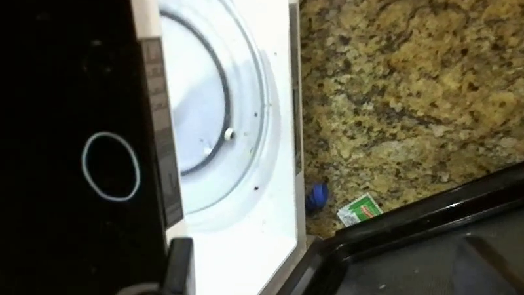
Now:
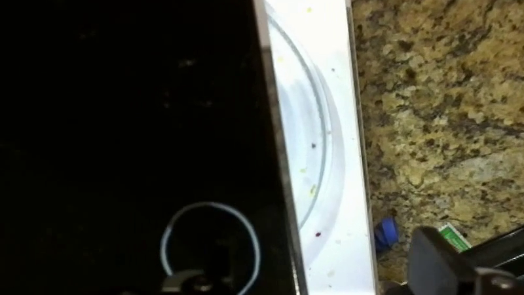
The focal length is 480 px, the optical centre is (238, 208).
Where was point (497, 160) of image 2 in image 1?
[410, 145]
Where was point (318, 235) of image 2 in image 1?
[256, 188]
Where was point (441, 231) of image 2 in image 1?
[361, 199]
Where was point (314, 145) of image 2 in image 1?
[256, 114]
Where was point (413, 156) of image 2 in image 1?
[345, 133]
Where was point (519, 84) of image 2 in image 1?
[431, 83]
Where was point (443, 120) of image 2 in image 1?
[370, 106]
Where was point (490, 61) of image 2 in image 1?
[410, 61]
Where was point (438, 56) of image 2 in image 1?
[369, 52]
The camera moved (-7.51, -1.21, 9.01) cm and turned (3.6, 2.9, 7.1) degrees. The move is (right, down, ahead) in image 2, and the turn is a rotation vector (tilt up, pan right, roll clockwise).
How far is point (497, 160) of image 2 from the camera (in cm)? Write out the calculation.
Same point in image 1: (410, 145)
Lens distortion: small
Corrected for the turn = (410, 145) rotated by (-3.6, -2.9, -7.1) degrees = (375, 157)
Shift in x = 375 − 497 = -122 px
Pixels from centre = 375 − 238 = 137 px
Depth = (focal length × move right − pixels from centre × move ahead) / shift = (480 × (-7.51) − 137 × 9.01) / (-122) = (-3604.8 − 1234.37) / (-122) = -4839.17 / (-122) = 39.7 cm
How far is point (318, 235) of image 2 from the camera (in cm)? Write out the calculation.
Same point in image 1: (256, 188)
Lens distortion: small
Corrected for the turn = (256, 188) rotated by (-3.6, -2.9, -7.1) degrees = (231, 218)
Shift in x = 231 − 318 = -87 px
Pixels from centre = 231 − 238 = -7 px
Depth = (focal length × move right − pixels from centre × move ahead) / shift = (480 × (-7.51) − (-7) × 9.01) / (-87) = (-3604.8 − (-63.07)) / (-87) = -3541.73 / (-87) = 40.7 cm
